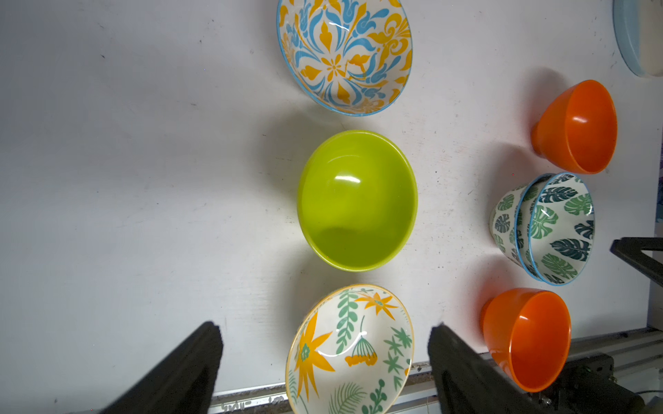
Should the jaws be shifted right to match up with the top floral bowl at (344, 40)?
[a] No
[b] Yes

b

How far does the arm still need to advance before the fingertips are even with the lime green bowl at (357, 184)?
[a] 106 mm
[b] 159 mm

b

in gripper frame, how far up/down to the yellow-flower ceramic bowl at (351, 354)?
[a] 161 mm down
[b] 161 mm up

a

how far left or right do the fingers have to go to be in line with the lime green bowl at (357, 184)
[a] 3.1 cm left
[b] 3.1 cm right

b

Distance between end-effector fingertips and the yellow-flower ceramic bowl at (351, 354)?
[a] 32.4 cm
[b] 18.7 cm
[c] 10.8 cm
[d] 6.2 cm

b

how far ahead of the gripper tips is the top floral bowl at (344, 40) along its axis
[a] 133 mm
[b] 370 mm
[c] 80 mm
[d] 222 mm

d

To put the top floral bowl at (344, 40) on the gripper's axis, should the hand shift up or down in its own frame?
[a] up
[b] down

a

